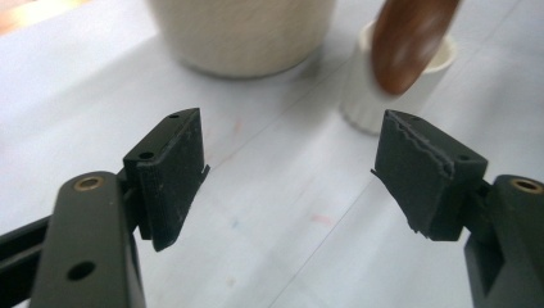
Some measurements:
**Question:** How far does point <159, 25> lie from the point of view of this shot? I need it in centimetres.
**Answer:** 23.2cm

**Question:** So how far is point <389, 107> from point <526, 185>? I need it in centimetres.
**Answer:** 13.3cm

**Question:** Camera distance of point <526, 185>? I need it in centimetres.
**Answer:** 7.3cm

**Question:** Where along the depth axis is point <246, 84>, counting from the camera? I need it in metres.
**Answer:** 0.262m

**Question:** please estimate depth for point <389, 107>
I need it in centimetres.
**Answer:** 19.8cm

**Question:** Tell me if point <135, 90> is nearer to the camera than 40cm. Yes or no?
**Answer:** yes

